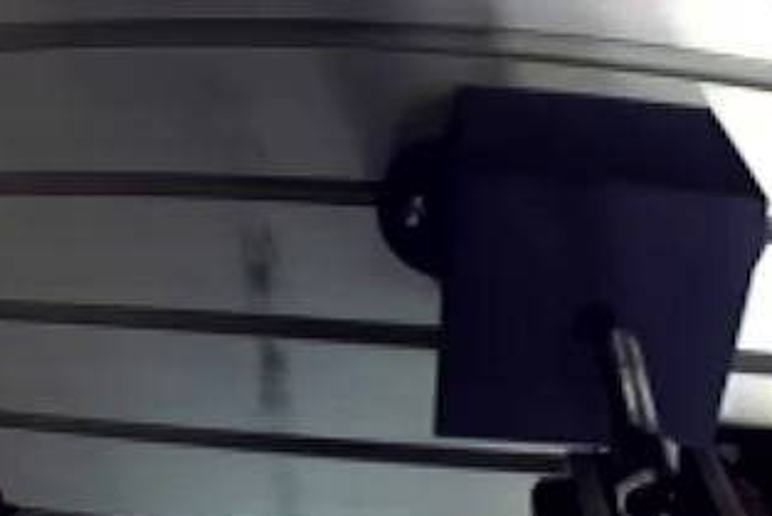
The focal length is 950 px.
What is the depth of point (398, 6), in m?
0.250
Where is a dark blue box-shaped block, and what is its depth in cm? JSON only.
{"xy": [593, 243], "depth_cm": 21.5}
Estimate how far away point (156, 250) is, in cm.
29.6
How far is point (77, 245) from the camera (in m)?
0.295
